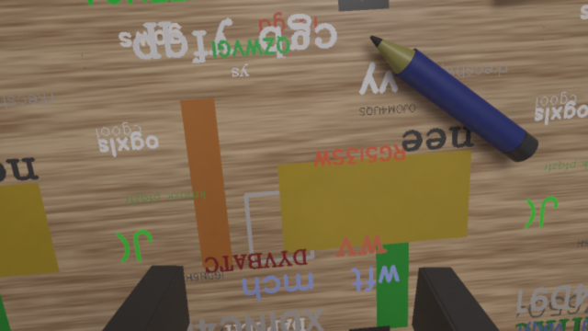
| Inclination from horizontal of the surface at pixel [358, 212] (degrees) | 0 |
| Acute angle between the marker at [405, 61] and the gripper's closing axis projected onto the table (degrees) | 33 |
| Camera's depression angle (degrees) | 77 |
